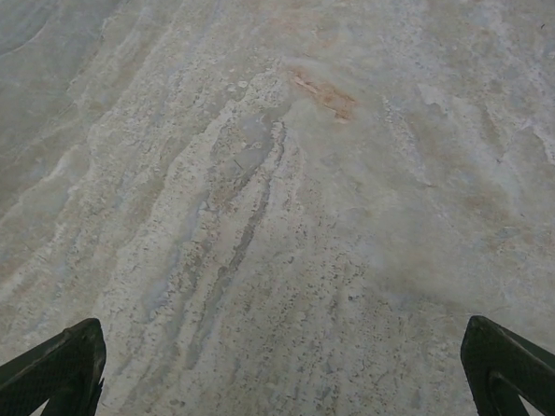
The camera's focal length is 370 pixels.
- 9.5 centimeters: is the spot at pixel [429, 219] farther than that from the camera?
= yep
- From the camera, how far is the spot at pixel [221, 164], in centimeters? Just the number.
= 19.1
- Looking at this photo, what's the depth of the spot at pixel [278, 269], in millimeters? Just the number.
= 161
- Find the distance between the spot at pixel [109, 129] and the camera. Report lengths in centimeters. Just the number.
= 20.9
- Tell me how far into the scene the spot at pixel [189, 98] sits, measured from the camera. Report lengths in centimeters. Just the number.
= 21.8
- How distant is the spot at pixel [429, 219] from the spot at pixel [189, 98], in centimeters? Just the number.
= 15.0
